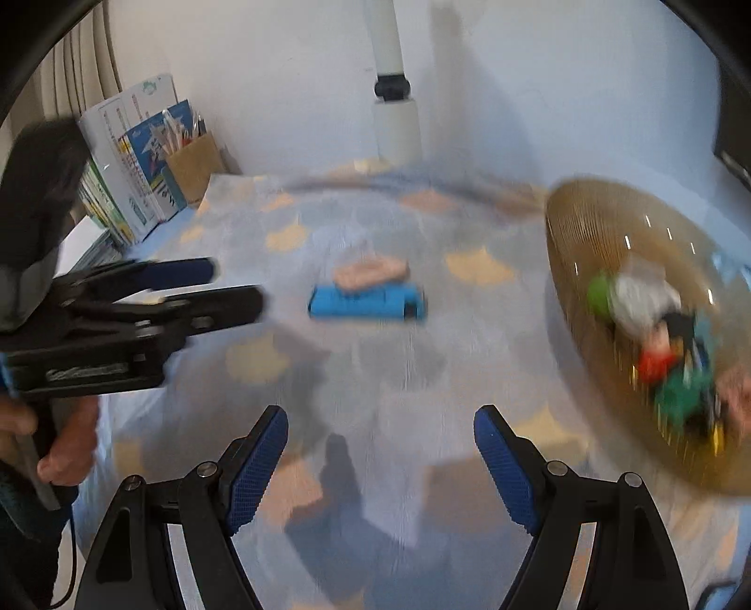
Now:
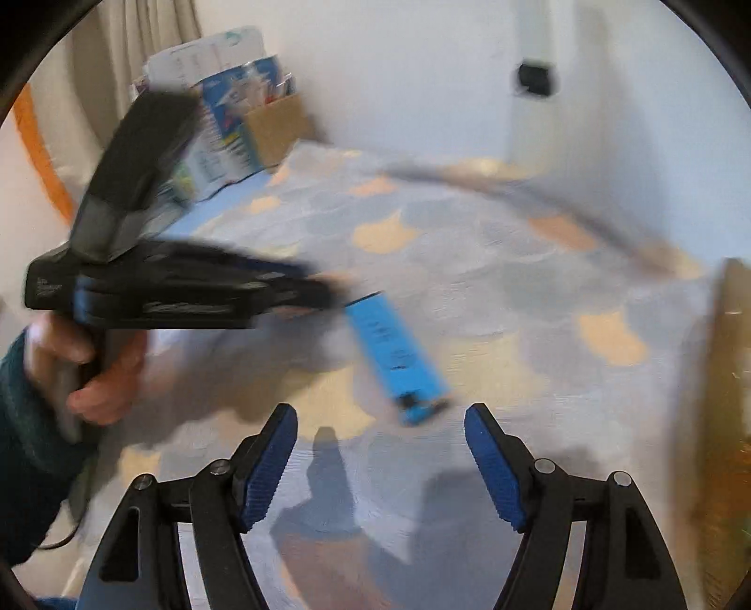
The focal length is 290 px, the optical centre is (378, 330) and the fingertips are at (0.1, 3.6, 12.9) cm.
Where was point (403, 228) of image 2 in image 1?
[302, 228]
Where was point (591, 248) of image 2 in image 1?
[455, 208]
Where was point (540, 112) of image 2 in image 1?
[399, 112]
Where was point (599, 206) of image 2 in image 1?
[459, 174]
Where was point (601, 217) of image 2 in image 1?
[462, 181]
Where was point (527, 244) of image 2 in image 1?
[397, 218]
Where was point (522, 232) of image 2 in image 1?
[396, 210]
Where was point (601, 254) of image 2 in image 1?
[465, 211]
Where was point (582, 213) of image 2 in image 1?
[444, 182]
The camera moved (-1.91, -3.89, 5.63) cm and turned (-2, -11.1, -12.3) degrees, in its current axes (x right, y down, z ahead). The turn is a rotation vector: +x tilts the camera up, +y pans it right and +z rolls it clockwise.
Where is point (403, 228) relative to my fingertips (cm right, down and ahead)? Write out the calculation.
Match in image 1: (302, 228)
Lens distortion: too large to triangulate
Estimated depth ≈ 21.9 cm
Right of the camera ≈ 2.0 cm
Down from the camera ≈ -8.1 cm
Offset = (right, down, depth) - fingertips = (2.0, -8.1, 21.9) - (0.1, 3.6, 12.9) = (1.9, -11.7, 9.0) cm
Between the fingers? no
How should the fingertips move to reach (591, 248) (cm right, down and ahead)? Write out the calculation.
Match in image 1: (455, 208)
Lens distortion: too large to triangulate
Estimated depth ≈ 16.8 cm
Right of the camera ≈ 16.1 cm
Down from the camera ≈ -6.2 cm
Offset = (right, down, depth) - fingertips = (16.1, -6.2, 16.8) - (0.1, 3.6, 12.9) = (16.0, -9.8, 3.9) cm
Between the fingers? no
